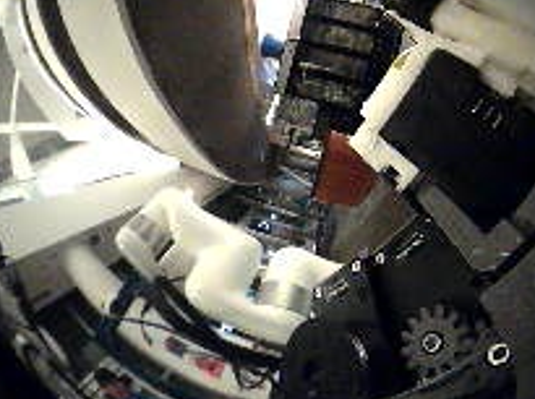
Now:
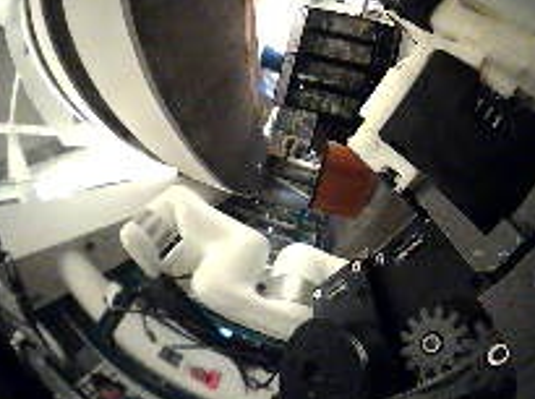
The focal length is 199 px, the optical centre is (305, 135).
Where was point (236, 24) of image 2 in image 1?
[235, 17]
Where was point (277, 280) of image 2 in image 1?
[271, 286]
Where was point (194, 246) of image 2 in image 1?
[187, 251]
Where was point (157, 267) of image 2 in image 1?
[154, 269]
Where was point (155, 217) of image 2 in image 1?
[149, 222]
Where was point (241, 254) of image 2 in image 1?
[233, 260]
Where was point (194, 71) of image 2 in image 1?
[193, 63]
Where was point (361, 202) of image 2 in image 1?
[363, 192]
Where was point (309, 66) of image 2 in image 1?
[310, 54]
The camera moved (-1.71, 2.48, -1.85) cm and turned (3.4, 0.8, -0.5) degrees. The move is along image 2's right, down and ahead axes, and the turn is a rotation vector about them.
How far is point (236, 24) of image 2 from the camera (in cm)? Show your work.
Same point in image 1: (235, 17)
Lens distortion: too large to triangulate
Depth ≈ 228.4 cm
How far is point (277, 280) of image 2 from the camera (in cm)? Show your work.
Same point in image 1: (271, 286)
Lens distortion: too large to triangulate
Depth ≈ 26.9 cm
